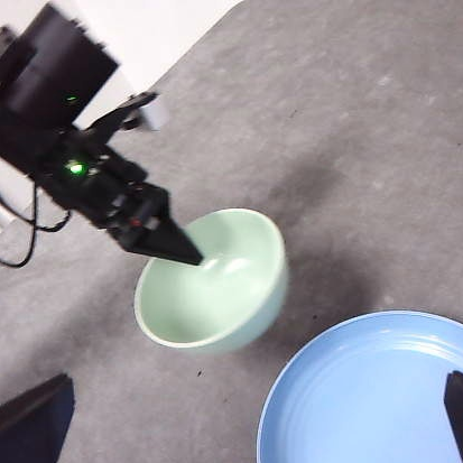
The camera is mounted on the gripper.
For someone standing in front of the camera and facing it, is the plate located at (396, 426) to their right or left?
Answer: left
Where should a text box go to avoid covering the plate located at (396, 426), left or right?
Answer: left
